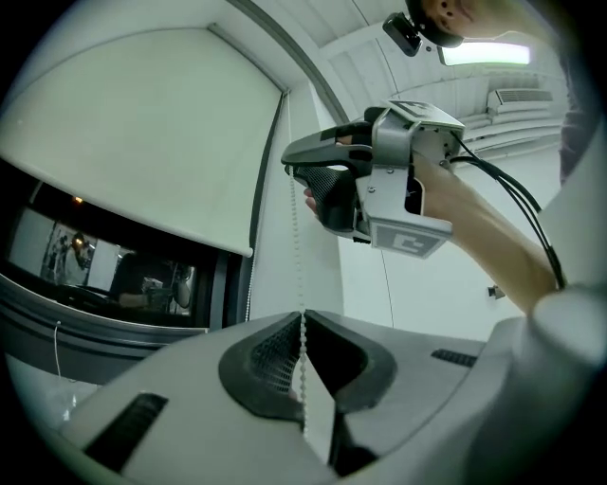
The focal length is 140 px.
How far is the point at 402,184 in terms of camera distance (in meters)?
0.081

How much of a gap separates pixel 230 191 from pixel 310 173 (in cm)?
27.0

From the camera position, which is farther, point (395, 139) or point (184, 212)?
point (184, 212)

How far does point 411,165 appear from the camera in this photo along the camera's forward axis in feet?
0.273

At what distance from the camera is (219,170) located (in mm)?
316

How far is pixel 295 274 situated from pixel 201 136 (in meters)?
0.423

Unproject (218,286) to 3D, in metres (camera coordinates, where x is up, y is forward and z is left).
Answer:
(-0.104, 0.298, 0.197)

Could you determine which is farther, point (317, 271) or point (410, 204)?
point (317, 271)

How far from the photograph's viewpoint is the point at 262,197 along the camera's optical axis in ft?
1.453

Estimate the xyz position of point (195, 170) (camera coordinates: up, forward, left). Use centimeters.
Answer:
(16.7, 26.5, 24.8)

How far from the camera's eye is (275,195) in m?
0.399

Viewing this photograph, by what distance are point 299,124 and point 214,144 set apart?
0.329 meters

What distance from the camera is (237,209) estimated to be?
34.8 cm

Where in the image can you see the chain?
(296, 237)

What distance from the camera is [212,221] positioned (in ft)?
0.949

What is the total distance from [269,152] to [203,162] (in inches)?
12.50

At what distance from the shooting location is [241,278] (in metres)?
0.325

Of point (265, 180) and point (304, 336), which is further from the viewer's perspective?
point (265, 180)
